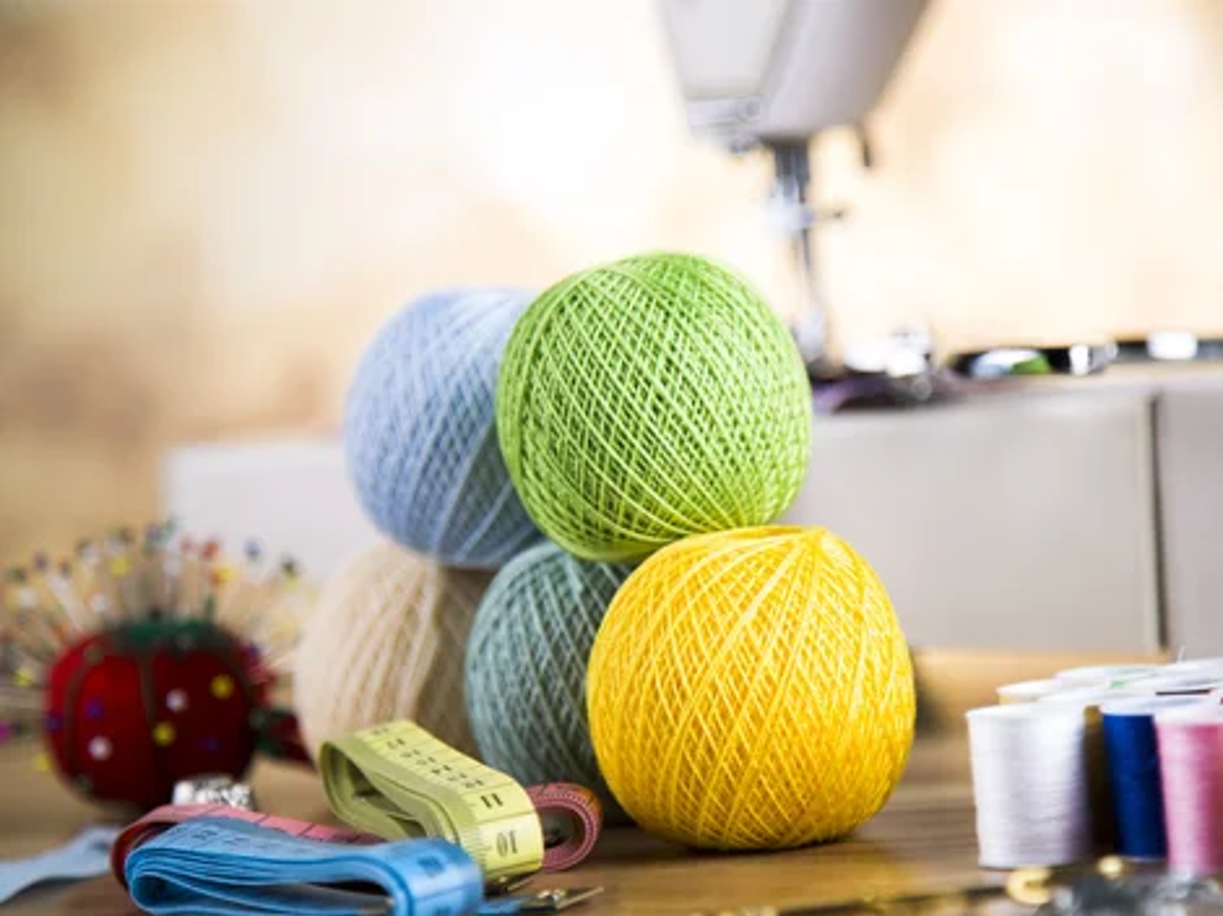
In the real world, how wide is the yellow yarn ball seen at (753, 690)?
72 millimeters
In the real world, how wide is the cream yarn ball seen at (389, 649)?
58 millimeters
In the real world, how wide is the green yarn ball seen at (651, 407)?
70 millimeters
Tell me the distance between the camera and the light blue yarn ball seen at (438, 430).
770 millimeters
distance camera the cream yarn ball seen at (389, 649)
787 millimeters
